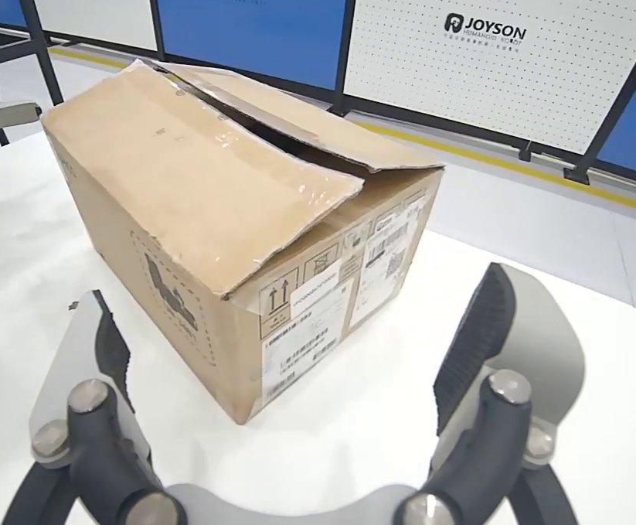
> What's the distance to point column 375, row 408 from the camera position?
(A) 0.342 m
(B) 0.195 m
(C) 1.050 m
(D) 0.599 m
(A) 0.342 m
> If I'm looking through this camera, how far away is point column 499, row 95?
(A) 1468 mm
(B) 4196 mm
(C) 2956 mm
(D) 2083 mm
(D) 2083 mm
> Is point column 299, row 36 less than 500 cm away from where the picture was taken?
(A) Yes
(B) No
(A) Yes
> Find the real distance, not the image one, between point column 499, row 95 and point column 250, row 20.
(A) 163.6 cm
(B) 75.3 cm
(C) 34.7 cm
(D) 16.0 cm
(A) 163.6 cm
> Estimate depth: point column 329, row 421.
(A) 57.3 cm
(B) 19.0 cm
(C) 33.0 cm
(C) 33.0 cm
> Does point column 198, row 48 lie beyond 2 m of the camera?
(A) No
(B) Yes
(B) Yes
